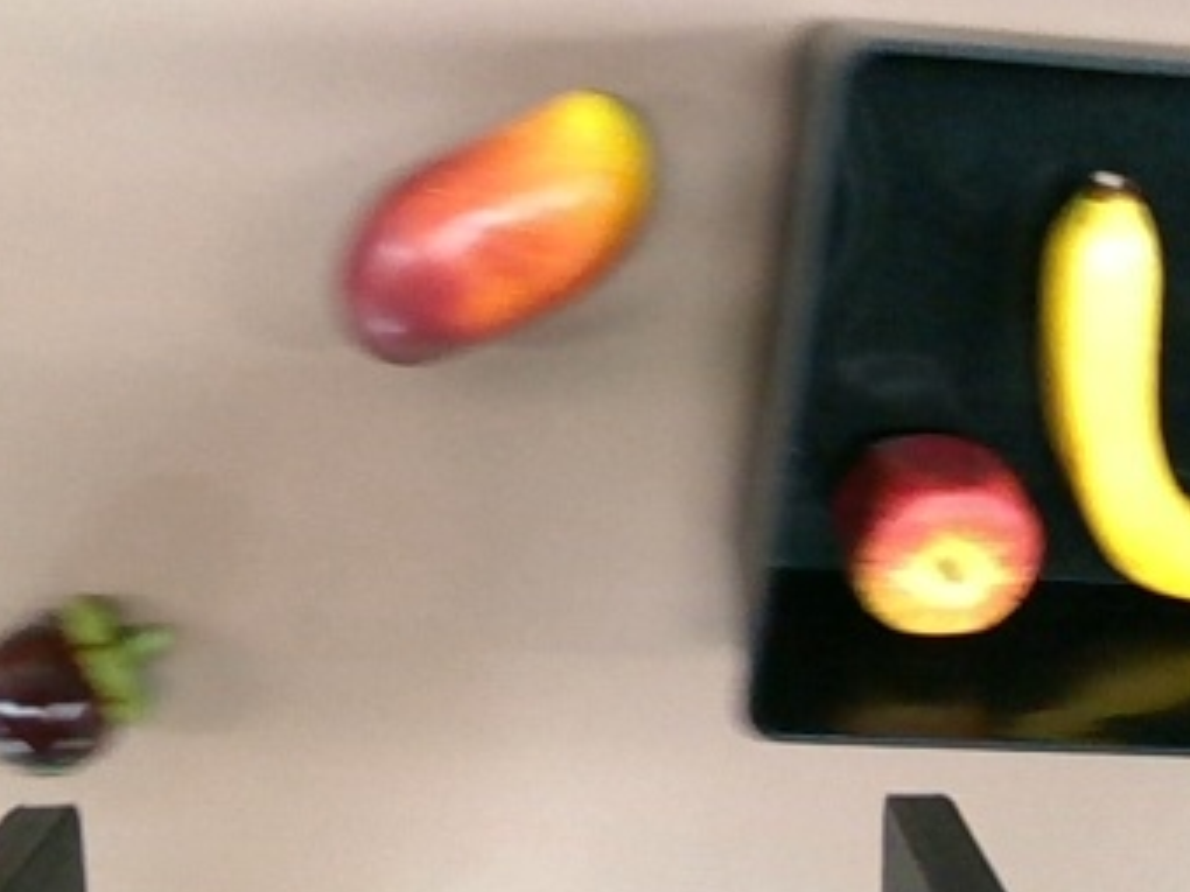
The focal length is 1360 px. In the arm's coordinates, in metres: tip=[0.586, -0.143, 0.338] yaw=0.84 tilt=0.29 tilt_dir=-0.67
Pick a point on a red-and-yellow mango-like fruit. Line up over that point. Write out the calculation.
Red-and-yellow mango-like fruit: pixel (509, 225)
Going straight down, the gripper lands at: (525, 173)
Offset right in the picture ≈ -0.006 m
Offset up in the picture ≈ -0.015 m
Picture right, in the arm's axes = (cos(yaw), sin(yaw)) = (cos(0.84), sin(0.84)) = (0.667, 0.745)
Picture up, in the arm's axes = (-sin(yaw), cos(yaw)) = (-0.745, 0.667)
Move = offset right × picture right + offset up × picture up = -0.006 × (0.667, 0.745) + (-0.015) × (-0.745, 0.667) = (0.007, -0.014) m
Target = tip + move = (0.586, -0.143) + (0.007, -0.014) = (0.593, -0.157) m
Distance to move = √(0.007² + (-0.014)²) = 0.016 m
Lined up to begin with (within 0.02 m)? 0.016 < 0.02, so yes
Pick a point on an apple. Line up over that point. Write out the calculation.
Apple: pixel (936, 515)
Going straight down, the gripper lands at: (525, 173)
Offset right in the picture ≈ 0.140 m
Offset up in the picture ≈ -0.126 m
Picture right, in the arm's axes = (cos(yaw), sin(yaw)) = (cos(0.84), sin(0.84)) = (0.667, 0.745)
Picture up, in the arm's axes = (-sin(yaw), cos(yaw)) = (-0.745, 0.667)
Move = offset right × picture right + offset up × picture up = 0.140 × (0.667, 0.745) + (-0.126) × (-0.745, 0.667) = (0.187, 0.020) m
Target = tip + move = (0.586, -0.143) + (0.187, 0.020) = (0.773, -0.123) m
Distance to move = √(0.187² + 0.020²) = 0.188 m
Lined up to begin with (within 0.02 m)? 0.188 ≥ 0.02, so no
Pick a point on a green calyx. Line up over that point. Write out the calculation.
Green calyx: pixel (113, 652)
Going straight down, the gripper lands at: (525, 173)
Offset right in the picture ≈ -0.170 m
Offset up in the picture ≈ -0.195 m
Picture right, in the arm's axes = (cos(yaw), sin(yaw)) = (cos(0.84), sin(0.84)) = (0.667, 0.745)
Picture up, in the arm's axes = (-sin(yaw), cos(yaw)) = (-0.745, 0.667)
Move = offset right × picture right + offset up × picture up = -0.170 × (0.667, 0.745) + (-0.195) × (-0.745, 0.667) = (0.032, -0.257) m
Target = tip + move = (0.586, -0.143) + (0.032, -0.257) = (0.618, -0.400) m
Distance to move = √(0.032² + (-0.257)²) = 0.259 m
Lined up to begin with (within 0.02 m)? 0.259 ≥ 0.02, so no
